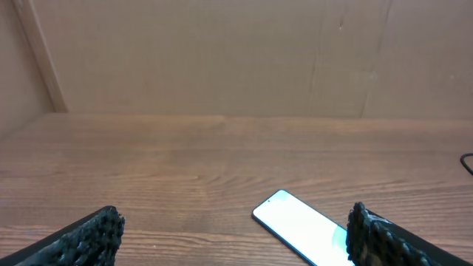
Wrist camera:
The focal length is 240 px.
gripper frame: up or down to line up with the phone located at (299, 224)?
down
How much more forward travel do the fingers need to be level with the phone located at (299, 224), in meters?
0.175 meters
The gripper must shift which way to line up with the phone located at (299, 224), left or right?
right
